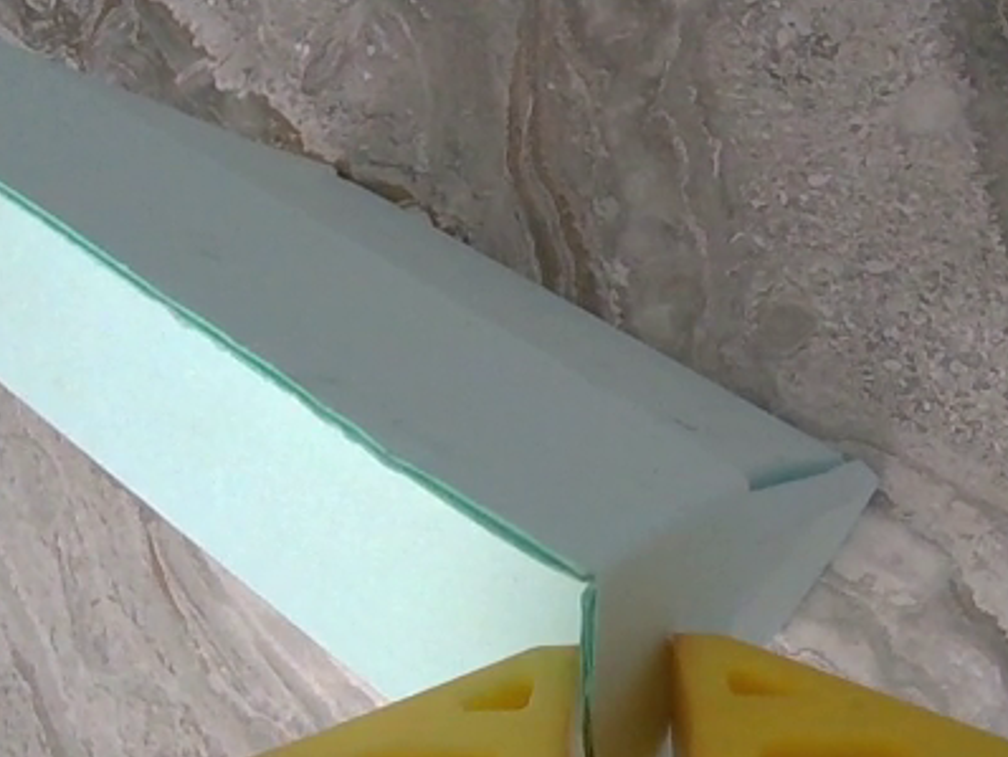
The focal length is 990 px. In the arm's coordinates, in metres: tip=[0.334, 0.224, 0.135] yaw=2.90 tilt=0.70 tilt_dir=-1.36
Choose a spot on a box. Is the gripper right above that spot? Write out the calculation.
Box: at (315, 363)
Spot straight below the gripper: (630, 686)
Gap right in the image ≈ -0.030 m
Gap up in the image ≈ 0.032 m
Image right, in the arm's axes = (cos(yaw), sin(yaw)) = (cos(2.90), sin(2.90)) = (-0.971, 0.239)
Image up, in the arm's axes = (-sin(yaw), cos(yaw)) = (-0.239, -0.971)
Move = gap right × image right + gap up × image up = -0.030 × (-0.971, 0.239) + 0.032 × (-0.239, -0.971) = (0.021, -0.038) m
Target = tip + move = (0.334, 0.224) + (0.021, -0.038) = (0.355, 0.186) m
Length of the move = √(0.021² + (-0.038)²) = 0.043 m
Lined up (within 0.02 m)? 0.043 ≥ 0.02, so no
